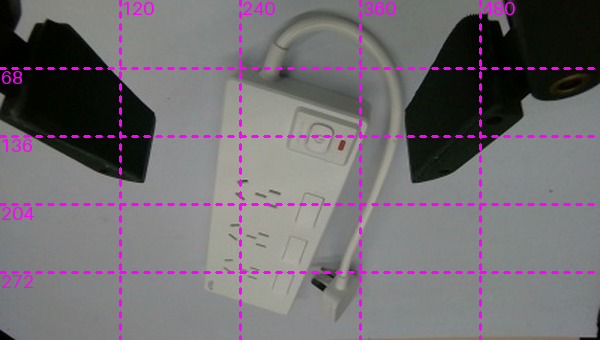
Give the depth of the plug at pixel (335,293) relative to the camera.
Approximately 10.0 inches
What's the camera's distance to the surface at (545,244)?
Approximately 9.0 inches
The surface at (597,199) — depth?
Approximately 7.9 inches
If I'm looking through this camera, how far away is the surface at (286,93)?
Approximately 6.9 inches
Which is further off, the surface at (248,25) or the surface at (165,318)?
The surface at (165,318)
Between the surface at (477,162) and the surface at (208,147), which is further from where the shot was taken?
The surface at (208,147)
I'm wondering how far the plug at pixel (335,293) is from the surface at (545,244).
Approximately 6.5 inches
